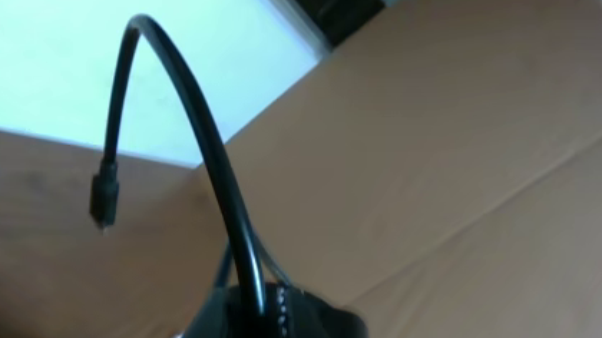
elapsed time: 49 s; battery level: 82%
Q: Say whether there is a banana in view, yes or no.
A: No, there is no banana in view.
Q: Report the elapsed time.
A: The elapsed time is 49 seconds.
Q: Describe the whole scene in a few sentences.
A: A black cable rises from a dark object at the bottom and curves over so that its end hangs down on the left. Behind it are blurry brown surfaces, with a pale bluish-white area at the upper left. The view looks tilted and is out of focus in the background.
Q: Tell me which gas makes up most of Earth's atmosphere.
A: Nitrogen makes up most of Earth's atmosphere.
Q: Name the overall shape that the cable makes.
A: A hook-like arch
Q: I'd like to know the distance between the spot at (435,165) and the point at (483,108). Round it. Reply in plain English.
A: distance from the spot at (435,165) to the point at (483,108) is roughly 13 cm
